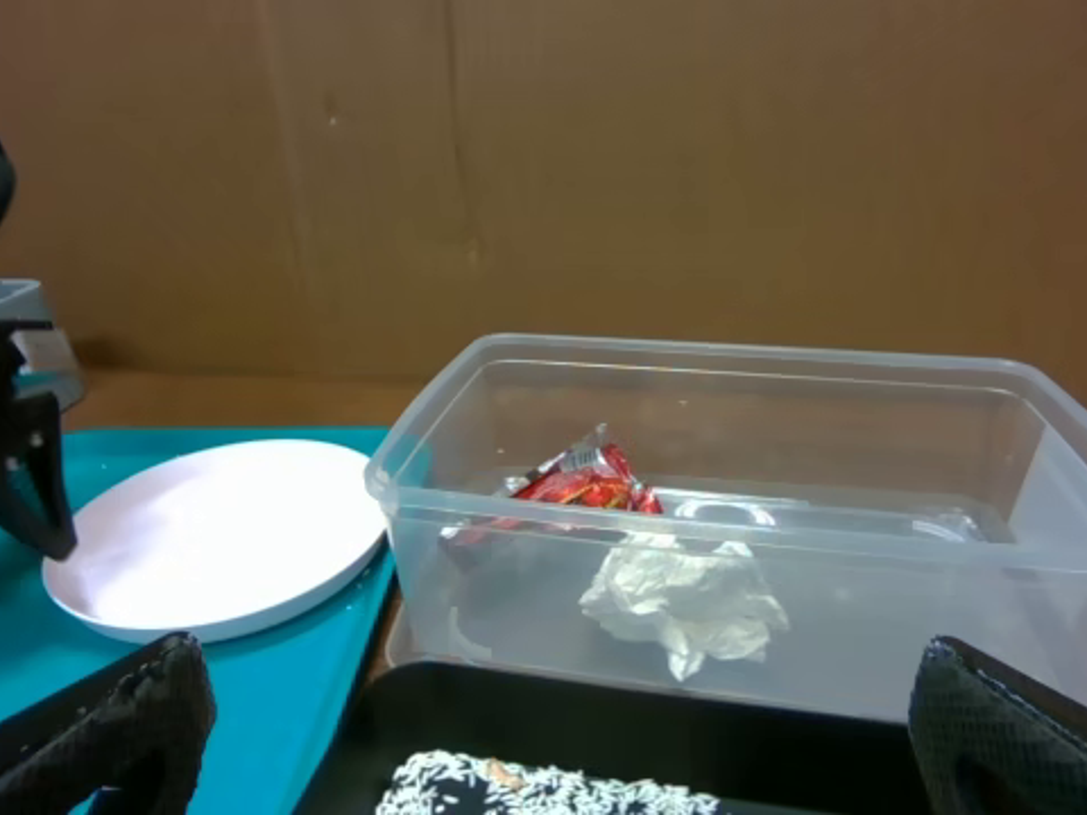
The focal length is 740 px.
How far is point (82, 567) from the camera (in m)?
0.39
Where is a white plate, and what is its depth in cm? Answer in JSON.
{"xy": [234, 533], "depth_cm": 43.3}
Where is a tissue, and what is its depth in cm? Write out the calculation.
Pixel: (678, 598)
Opposite edges: (618, 548), (763, 648)
Size in the image = √((763 - 618)² + (648 - 548)²) = 176 px
Real size ≈ 7.4 cm
Depth = focal length · real size / size in the image = 740 · 7.4 / 176 = 31.1 cm
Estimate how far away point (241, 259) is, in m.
0.63
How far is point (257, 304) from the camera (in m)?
0.65
